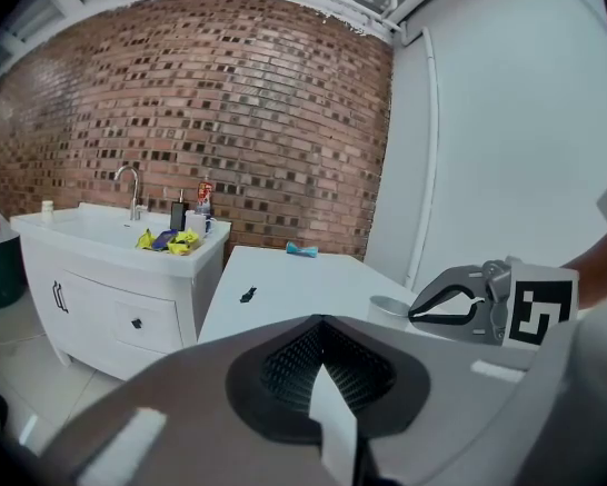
The point at <183, 305> lies at roughly 0.412 m from the camera.
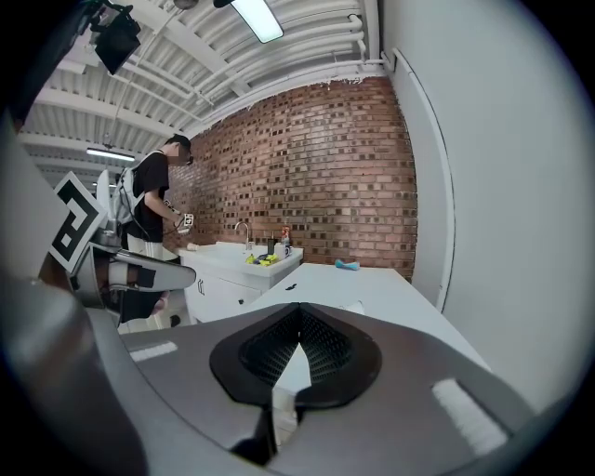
The point at <227, 247> lies at roughly 1.339 m from the camera.
